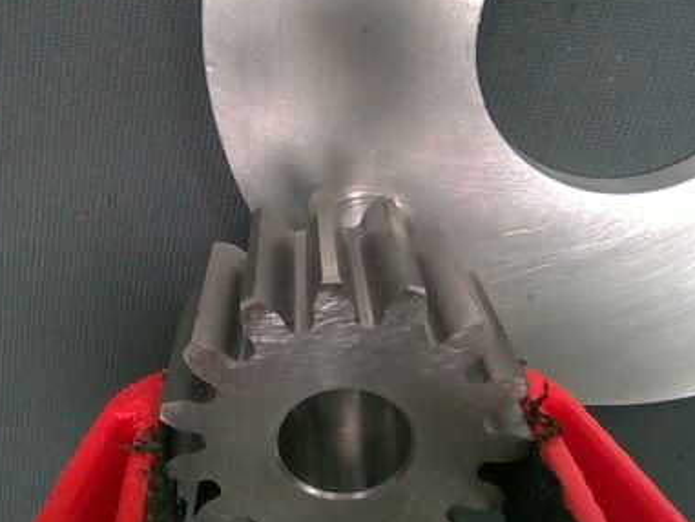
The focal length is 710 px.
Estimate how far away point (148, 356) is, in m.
0.147
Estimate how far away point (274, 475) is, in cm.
8.1
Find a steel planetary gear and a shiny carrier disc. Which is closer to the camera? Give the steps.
Steel planetary gear: pixel (338, 437), depth ≈ 8.5 cm
Shiny carrier disc: pixel (411, 44), depth ≈ 10.7 cm
Comparison: 8.5 < 10.7
Closer to the camera: steel planetary gear
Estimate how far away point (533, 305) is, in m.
0.122
